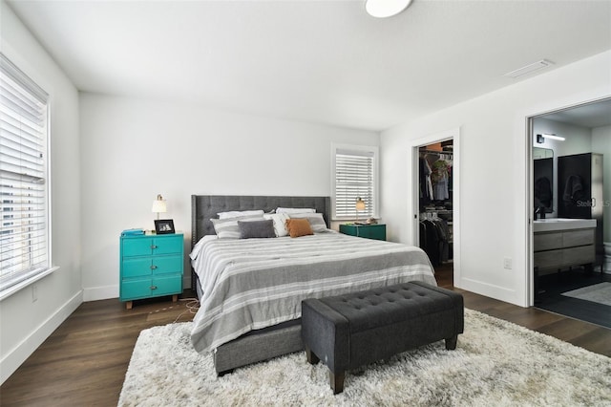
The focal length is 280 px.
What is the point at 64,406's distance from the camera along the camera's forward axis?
1604 millimetres

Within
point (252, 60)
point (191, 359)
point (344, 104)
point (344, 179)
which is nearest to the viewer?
point (191, 359)

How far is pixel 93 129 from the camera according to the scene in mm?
3488

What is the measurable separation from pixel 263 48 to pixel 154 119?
7.01 ft

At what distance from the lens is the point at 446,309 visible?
2023 mm

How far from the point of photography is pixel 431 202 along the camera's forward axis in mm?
5473

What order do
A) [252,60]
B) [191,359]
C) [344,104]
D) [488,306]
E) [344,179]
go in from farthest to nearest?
[344,179] → [344,104] → [488,306] → [252,60] → [191,359]

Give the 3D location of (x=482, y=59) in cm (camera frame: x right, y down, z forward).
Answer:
(169, -137, 266)

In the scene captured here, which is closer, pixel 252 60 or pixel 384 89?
pixel 252 60

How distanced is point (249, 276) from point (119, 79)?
275cm

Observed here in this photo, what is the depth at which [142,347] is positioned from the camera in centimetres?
224

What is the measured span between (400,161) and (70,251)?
479cm

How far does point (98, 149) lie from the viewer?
351cm

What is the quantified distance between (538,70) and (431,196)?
9.04ft

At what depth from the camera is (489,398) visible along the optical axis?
1.63m

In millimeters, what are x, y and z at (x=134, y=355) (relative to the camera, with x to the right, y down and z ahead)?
(-1300, 1155, 2113)

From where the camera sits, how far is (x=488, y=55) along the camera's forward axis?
2.60 m

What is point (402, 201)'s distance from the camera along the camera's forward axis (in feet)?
15.8

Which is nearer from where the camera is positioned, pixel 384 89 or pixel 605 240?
pixel 384 89

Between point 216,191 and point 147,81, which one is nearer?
point 147,81

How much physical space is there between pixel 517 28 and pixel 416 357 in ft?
8.69

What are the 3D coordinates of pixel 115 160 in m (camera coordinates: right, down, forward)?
(-2.45, -0.56, 3.59)

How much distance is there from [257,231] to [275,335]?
1705 mm
